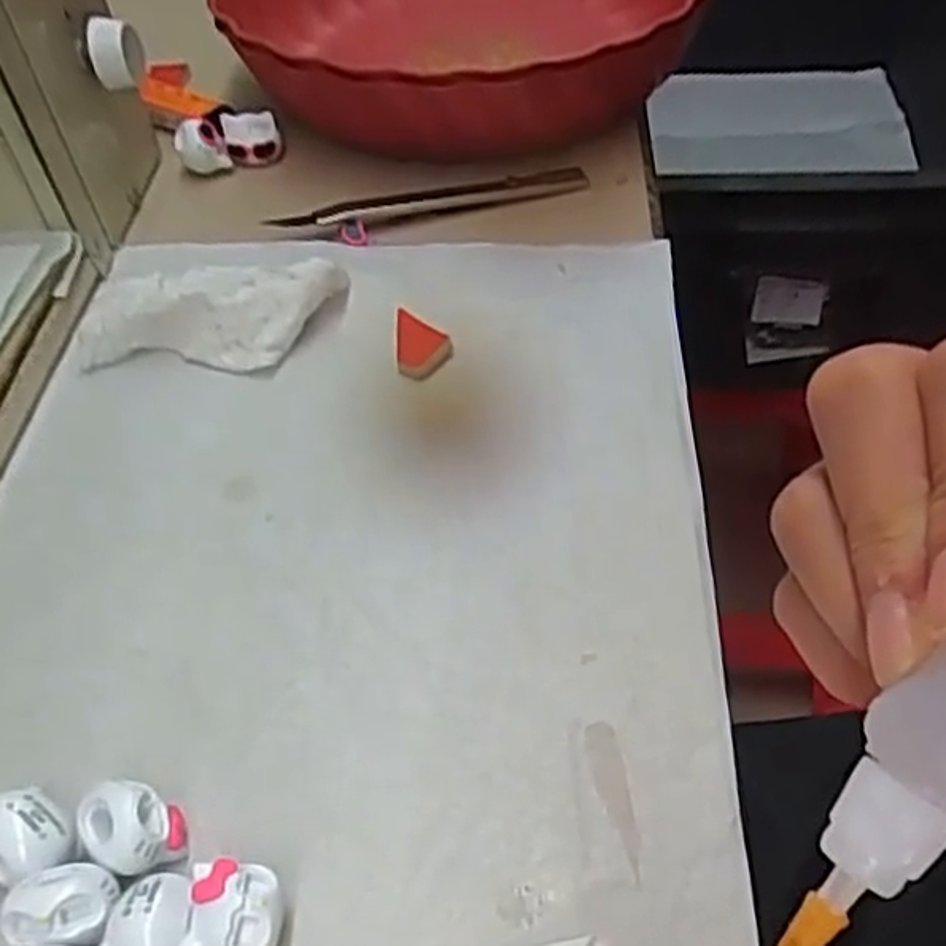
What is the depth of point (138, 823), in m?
0.250
